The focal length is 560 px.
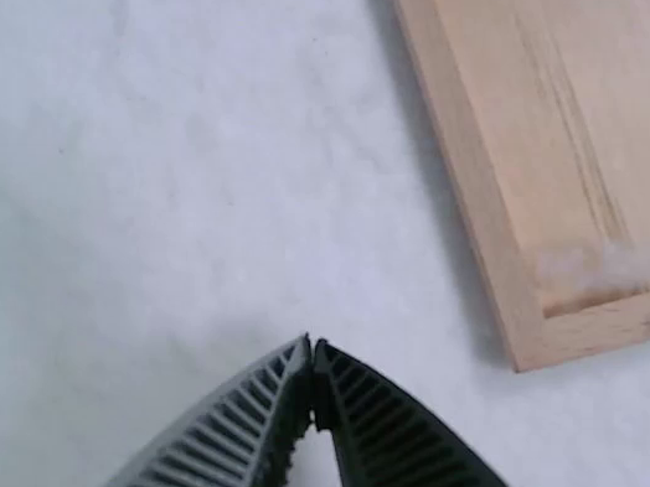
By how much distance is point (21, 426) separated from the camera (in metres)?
0.148

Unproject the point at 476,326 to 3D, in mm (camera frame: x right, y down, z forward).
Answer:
(36, 20, 131)

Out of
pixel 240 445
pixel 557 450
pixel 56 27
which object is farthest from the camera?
pixel 56 27

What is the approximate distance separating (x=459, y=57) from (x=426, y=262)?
5.2 cm

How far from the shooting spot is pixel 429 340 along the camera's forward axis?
13.2 cm

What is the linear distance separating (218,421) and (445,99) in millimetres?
90

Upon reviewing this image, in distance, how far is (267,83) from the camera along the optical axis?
151 millimetres

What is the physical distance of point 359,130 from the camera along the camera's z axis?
14.4 cm

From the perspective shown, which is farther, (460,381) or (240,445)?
(460,381)

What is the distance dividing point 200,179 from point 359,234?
45mm

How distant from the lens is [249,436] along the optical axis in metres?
0.094

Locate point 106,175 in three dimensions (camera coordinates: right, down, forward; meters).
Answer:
(-0.059, -0.018, 0.155)

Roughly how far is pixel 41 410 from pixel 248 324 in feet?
0.195

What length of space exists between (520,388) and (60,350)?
0.117 metres

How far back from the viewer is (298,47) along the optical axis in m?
0.151

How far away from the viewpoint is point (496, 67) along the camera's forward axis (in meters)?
0.139

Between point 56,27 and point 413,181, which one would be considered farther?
point 56,27

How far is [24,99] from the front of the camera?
0.539ft

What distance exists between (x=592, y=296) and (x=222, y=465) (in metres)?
0.089

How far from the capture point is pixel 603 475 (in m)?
0.120

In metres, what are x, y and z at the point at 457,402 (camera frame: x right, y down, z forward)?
(0.031, 0.037, 0.129)

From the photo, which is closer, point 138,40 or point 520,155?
point 520,155

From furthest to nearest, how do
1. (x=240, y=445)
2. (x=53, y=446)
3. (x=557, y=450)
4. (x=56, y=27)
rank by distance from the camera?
(x=56, y=27)
(x=53, y=446)
(x=557, y=450)
(x=240, y=445)
